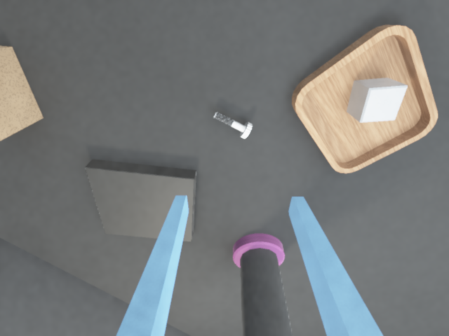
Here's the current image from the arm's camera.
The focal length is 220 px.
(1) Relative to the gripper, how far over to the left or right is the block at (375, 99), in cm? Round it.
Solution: It comes to 13 cm to the right.
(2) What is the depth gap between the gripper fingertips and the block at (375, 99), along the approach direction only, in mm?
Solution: Roughly 98 mm.
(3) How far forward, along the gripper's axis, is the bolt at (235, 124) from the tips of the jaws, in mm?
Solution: Roughly 124 mm.
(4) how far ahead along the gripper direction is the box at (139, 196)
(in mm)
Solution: Something like 121 mm.
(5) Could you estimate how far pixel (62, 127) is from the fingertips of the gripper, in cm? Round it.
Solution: Around 25 cm, I'd say.
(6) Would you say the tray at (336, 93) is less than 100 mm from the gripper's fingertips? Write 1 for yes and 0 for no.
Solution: 0
